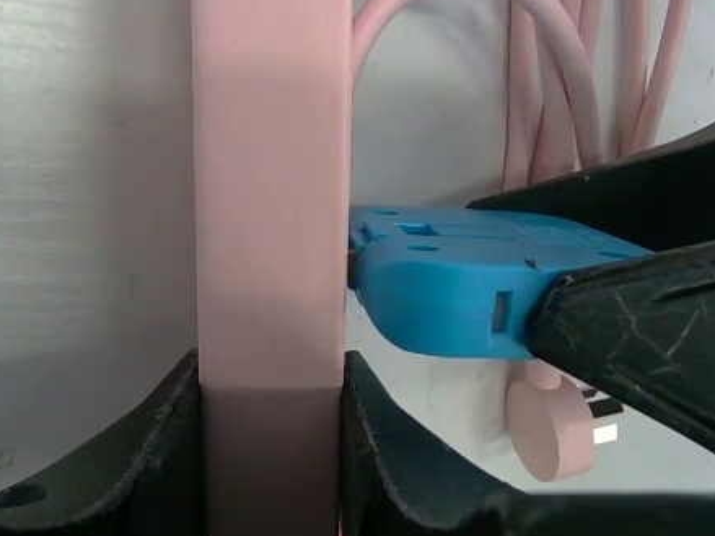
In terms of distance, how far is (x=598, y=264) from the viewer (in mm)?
107

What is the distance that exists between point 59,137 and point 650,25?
0.221 m

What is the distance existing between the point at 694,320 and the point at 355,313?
0.103m

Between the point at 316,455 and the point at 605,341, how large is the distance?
0.054m

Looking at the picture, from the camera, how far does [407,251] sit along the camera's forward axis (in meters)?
0.110

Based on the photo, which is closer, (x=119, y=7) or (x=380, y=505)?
(x=380, y=505)

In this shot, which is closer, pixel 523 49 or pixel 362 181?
pixel 362 181

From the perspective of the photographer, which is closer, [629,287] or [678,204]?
[629,287]

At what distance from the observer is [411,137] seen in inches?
7.28

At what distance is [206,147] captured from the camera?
0.341ft

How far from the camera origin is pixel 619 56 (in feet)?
0.781

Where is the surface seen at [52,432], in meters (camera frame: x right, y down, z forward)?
(-0.069, 0.038, 0.140)

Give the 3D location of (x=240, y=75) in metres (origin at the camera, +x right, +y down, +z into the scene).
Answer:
(-0.019, -0.031, 0.102)

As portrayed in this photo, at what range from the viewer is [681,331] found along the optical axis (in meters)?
0.102

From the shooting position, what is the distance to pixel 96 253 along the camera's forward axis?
0.136 m

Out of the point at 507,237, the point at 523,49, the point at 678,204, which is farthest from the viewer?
the point at 523,49

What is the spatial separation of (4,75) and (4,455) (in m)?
0.081

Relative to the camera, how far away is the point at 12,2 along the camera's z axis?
0.114 m

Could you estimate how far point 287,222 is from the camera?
108 mm

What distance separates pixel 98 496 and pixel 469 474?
4.5 cm

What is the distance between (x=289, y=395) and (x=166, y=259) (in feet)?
0.172

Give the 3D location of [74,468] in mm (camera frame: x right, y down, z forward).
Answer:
(-37, 26, 81)

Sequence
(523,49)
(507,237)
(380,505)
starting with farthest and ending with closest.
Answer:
(523,49) > (507,237) > (380,505)
